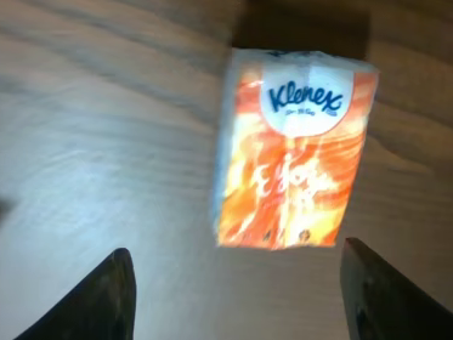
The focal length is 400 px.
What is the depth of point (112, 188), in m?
0.170
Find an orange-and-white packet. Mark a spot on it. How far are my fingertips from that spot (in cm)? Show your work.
Where the fingertips would meet: pixel (227, 278), depth ≈ 9.5 cm
Orange-and-white packet: pixel (298, 94), depth ≈ 13.3 cm
Forward = object depth - fingertip depth = 13.3 - 9.5 = 3.8 cm
Right of the fingertips ≈ 2.4 cm
Down from the fingertips ≈ -4.8 cm
Distance = √(forward² + right² + down²) = √(3.8² + 2.4² + (-4.8)²) = 6.6 cm
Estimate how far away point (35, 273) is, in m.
0.181
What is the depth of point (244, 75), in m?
0.133
